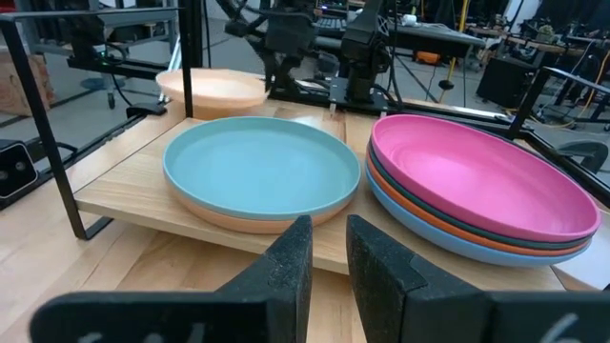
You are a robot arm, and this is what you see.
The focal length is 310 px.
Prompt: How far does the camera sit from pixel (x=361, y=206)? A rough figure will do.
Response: 29 cm from the camera.

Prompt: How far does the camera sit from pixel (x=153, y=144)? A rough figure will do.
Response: 34 cm from the camera.

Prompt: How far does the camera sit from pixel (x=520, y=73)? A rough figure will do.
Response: 304 cm from the camera.

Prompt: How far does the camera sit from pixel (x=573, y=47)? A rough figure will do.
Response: 305 cm from the camera.

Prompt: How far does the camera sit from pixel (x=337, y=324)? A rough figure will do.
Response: 23 cm from the camera.

